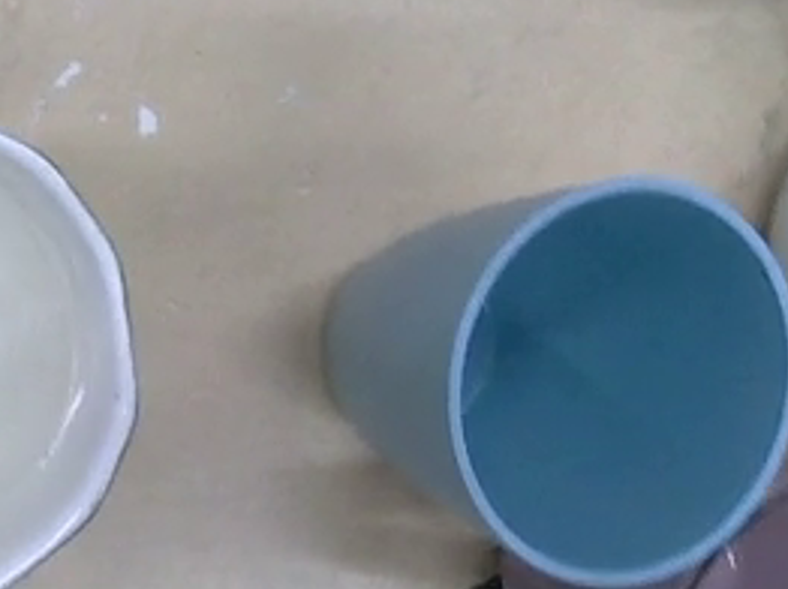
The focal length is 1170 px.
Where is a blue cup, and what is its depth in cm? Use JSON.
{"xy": [572, 362], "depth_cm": 29.8}
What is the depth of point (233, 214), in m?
0.302
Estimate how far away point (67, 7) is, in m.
0.283
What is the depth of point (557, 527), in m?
0.248
